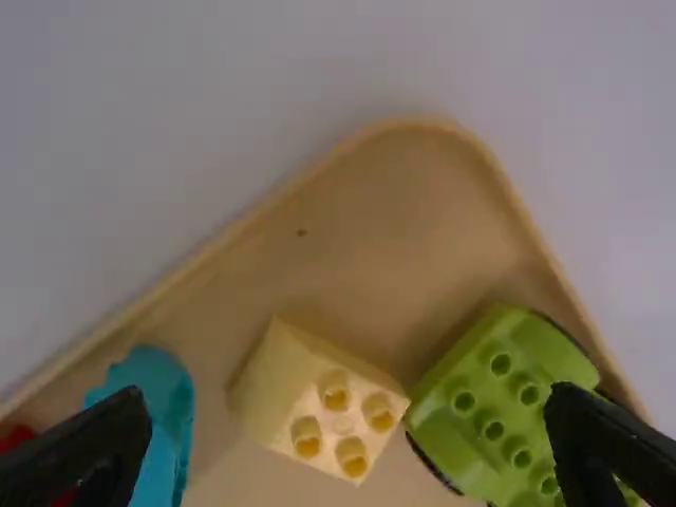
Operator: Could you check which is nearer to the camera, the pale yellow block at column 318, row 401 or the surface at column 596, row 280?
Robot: The pale yellow block at column 318, row 401 is nearer.
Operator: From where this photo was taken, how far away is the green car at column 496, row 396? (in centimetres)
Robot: About 13.3 centimetres from the camera.
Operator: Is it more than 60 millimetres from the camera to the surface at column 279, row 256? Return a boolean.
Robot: true
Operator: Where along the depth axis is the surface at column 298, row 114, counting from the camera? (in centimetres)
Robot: Around 13.0 centimetres.
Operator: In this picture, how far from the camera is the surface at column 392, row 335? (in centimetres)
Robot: 14.7 centimetres, roughly.
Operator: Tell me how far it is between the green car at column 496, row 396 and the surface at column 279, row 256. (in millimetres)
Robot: Just about 84 millimetres.
